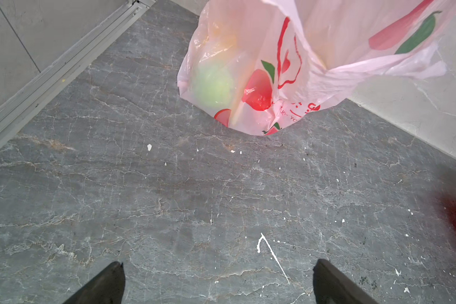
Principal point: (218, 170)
<question>Output the position of the green ball relative to the camera: x, y, z in centimeters, axes x right, y down, z forward.</question>
<answer>(-1.0, -10.9, 28.6)</answer>
